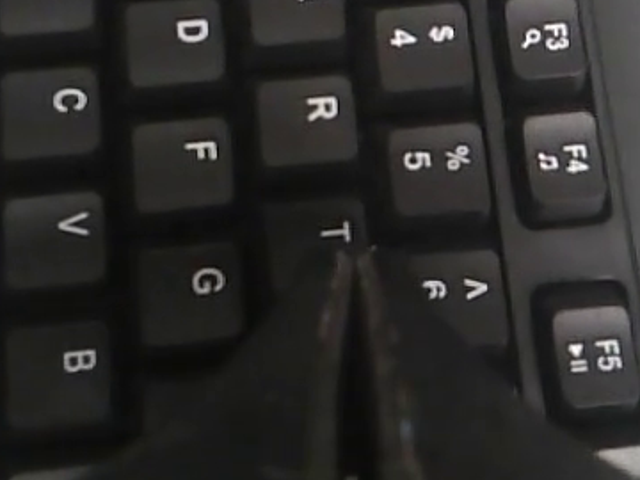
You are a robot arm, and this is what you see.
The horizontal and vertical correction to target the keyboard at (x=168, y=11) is 0.028 m left and 0.041 m up.
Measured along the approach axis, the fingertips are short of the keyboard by 0.031 m.
